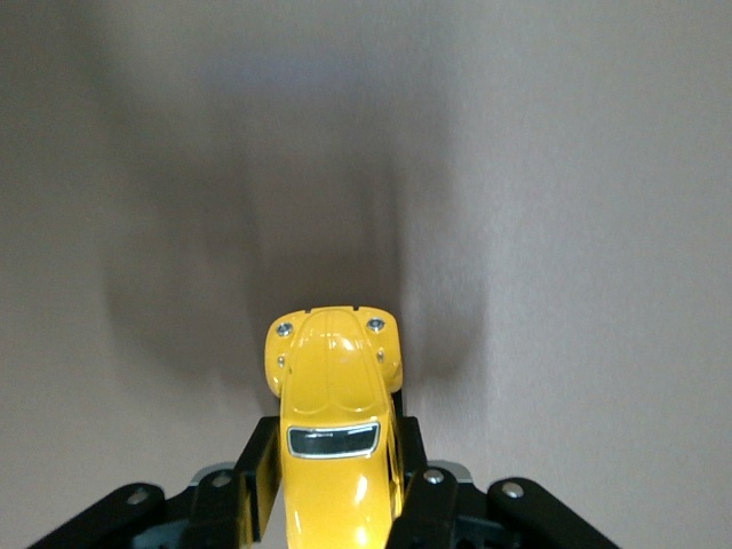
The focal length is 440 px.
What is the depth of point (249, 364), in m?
0.168
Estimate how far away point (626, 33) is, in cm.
14.2
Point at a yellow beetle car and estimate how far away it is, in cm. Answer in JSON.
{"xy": [332, 357], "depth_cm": 14.0}
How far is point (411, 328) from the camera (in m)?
0.163
